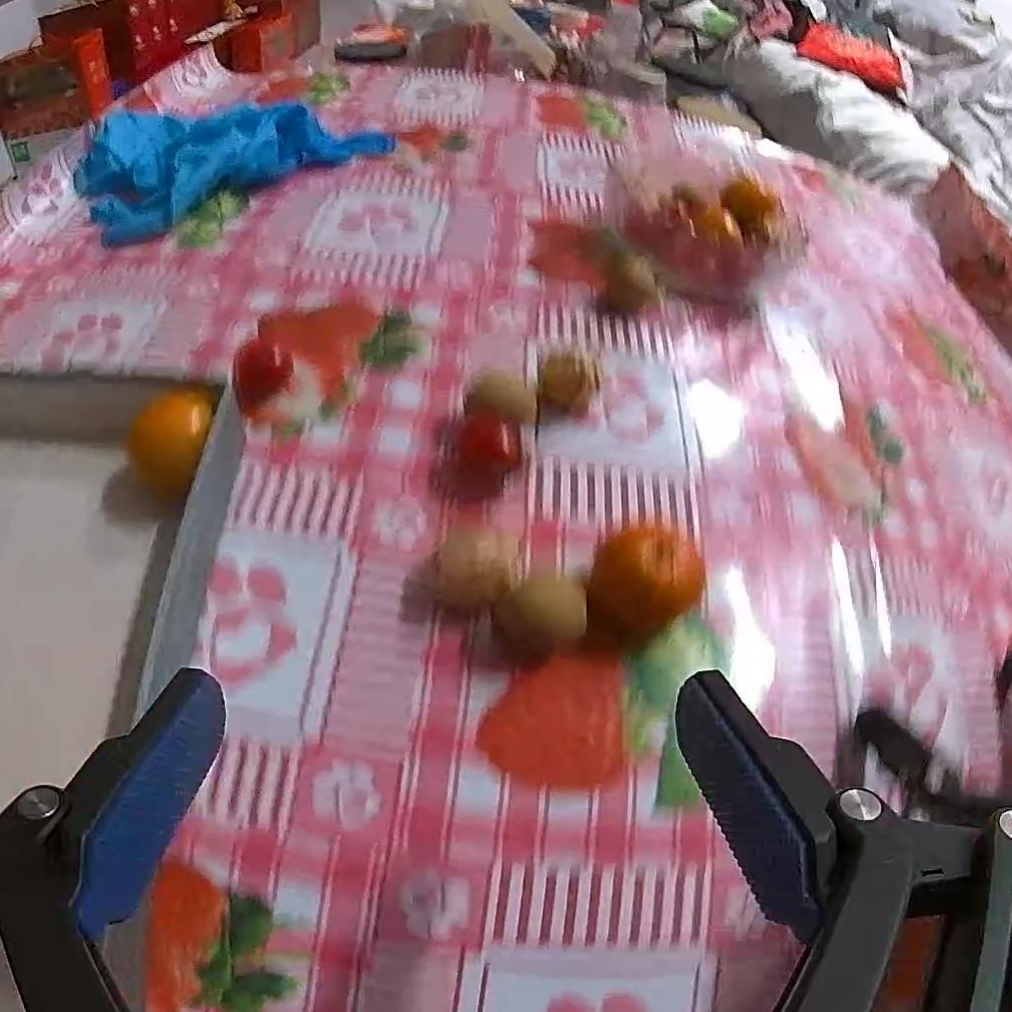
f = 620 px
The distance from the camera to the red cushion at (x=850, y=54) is one hundred thirty-nine centimetres.
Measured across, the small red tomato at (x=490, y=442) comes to two centimetres.
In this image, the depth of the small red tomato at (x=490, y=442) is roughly twenty-two centimetres.
